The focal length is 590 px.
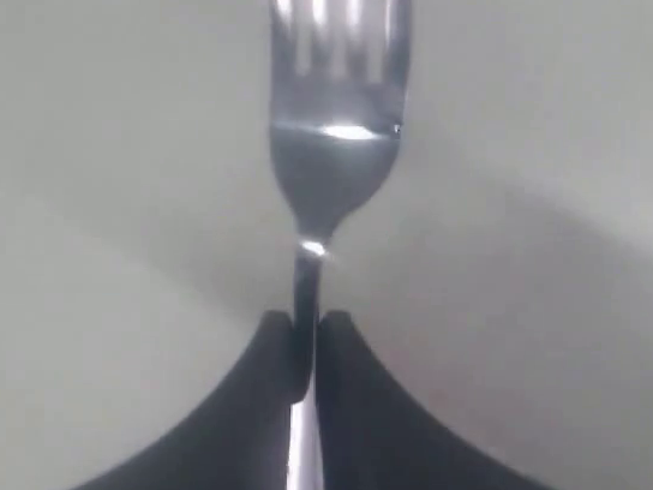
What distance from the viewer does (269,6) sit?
185 millimetres

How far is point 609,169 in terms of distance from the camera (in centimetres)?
16.5

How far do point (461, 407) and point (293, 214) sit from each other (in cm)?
8.1

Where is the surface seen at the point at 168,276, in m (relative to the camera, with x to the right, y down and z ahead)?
(-0.058, 0.012, 0.215)

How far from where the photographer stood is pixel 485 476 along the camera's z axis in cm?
6.4

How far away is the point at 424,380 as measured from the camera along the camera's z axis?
193 mm

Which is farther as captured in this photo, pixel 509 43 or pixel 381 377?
pixel 509 43

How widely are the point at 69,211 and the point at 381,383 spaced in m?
0.174

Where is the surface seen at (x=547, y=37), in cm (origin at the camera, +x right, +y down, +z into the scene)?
(6.1, -5.7, 16.3)

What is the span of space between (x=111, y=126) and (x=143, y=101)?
1.7 cm

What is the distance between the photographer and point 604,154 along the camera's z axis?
0.165 metres

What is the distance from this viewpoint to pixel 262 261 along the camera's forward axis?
203mm

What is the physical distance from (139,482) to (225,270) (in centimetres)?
14.9

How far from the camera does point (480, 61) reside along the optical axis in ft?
0.556

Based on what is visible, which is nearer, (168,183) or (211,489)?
(211,489)

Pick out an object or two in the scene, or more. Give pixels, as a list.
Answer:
- steel fork [331,127]

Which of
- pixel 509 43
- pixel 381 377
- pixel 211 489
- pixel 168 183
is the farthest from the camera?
pixel 168 183

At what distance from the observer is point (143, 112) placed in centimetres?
20.6
